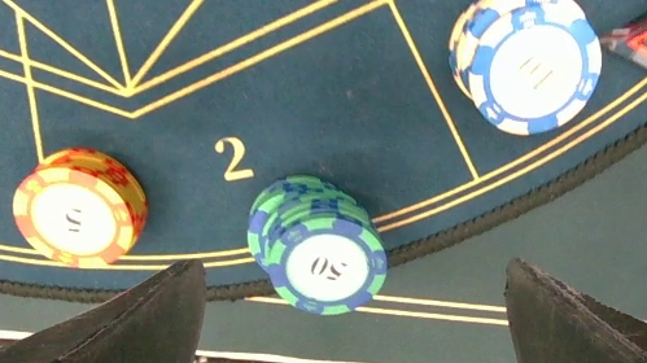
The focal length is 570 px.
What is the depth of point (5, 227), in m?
0.218
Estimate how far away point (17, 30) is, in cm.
18.1
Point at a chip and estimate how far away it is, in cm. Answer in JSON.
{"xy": [533, 70], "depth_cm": 17.0}
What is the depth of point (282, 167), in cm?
20.8
